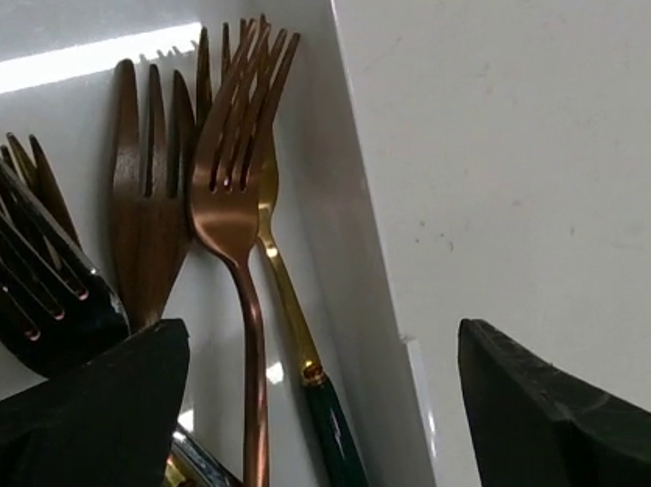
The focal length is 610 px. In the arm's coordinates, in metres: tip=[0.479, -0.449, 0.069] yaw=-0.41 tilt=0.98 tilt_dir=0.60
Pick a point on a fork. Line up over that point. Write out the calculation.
Fork: pixel (35, 288)
Where the gripper would land: (262, 315)
Error right in the image ~ -0.057 m
Error up in the image ~ 0.013 m
Image right, in the arm's axes = (cos(yaw), sin(yaw)) = (cos(-0.41), sin(-0.41)) = (0.917, -0.399)
Image up, in the arm's axes = (-sin(yaw), cos(yaw)) = (0.399, 0.917)
Move = error right * image right + error up * image up = -0.057 * (0.917, -0.399) + 0.013 * (0.399, 0.917) = (-0.047, 0.035) m
New position = tip + move = (0.479, -0.449) + (-0.047, 0.035) = (0.432, -0.414) m
Distance to move = sqrt((-0.047)**2 + 0.035**2) = 0.059 m
Lined up before the move (within 0.02 m)? 0.059 >= 0.02, so no
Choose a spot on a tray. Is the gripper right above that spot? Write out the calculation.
Tray: pixel (11, 0)
Where the gripper would land: (262, 315)
Error right in the image ~ -0.057 m
Error up in the image ~ 0.077 m
Image right, in the arm's axes = (cos(yaw), sin(yaw)) = (cos(-0.41), sin(-0.41)) = (0.917, -0.399)
Image up, in the arm's axes = (-sin(yaw), cos(yaw)) = (0.399, 0.917)
Move = error right * image right + error up * image up = -0.057 * (0.917, -0.399) + 0.077 * (0.399, 0.917) = (-0.022, 0.093) m
New position = tip + move = (0.479, -0.449) + (-0.022, 0.093) = (0.457, -0.356) m
Distance to move = sqrt((-0.022)**2 + 0.093**2) = 0.096 m
Lined up (within 0.02 m)? 0.096 >= 0.02, so no
